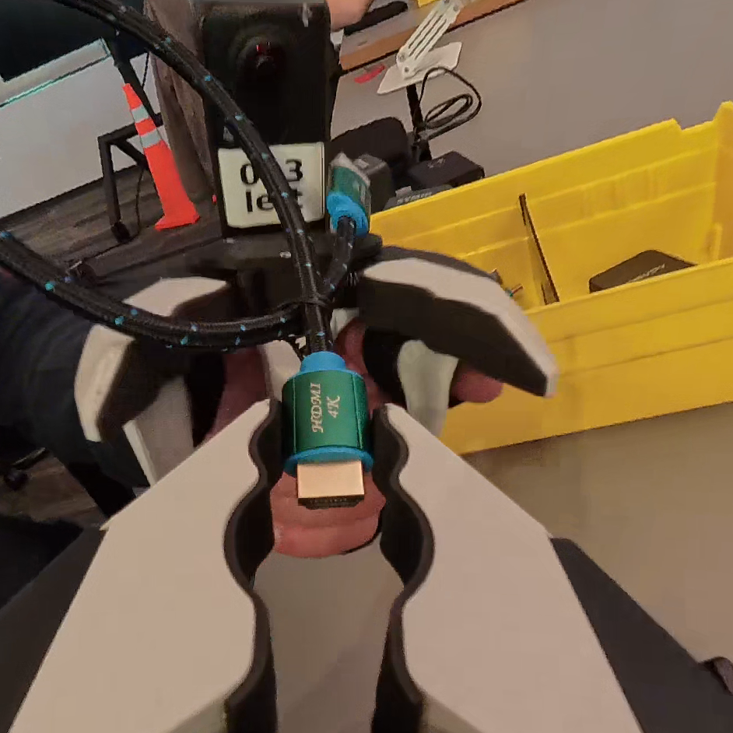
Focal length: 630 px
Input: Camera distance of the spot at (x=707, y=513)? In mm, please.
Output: 334 millimetres
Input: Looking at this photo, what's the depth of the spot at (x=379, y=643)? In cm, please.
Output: 31.8 centimetres
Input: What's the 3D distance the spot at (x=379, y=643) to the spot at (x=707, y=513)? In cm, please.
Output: 18.6 centimetres
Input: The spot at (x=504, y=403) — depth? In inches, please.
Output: 15.5 inches
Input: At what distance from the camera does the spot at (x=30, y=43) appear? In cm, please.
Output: 353.9 centimetres
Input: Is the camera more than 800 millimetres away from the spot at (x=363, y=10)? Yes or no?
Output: Yes
